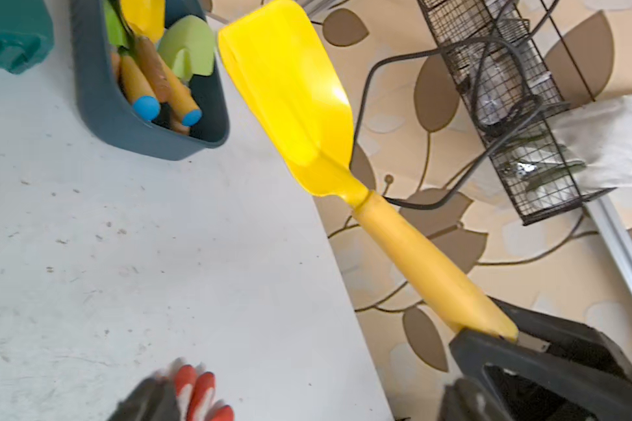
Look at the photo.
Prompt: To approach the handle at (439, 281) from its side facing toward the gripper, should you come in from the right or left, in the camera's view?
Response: left

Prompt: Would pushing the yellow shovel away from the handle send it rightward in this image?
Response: no

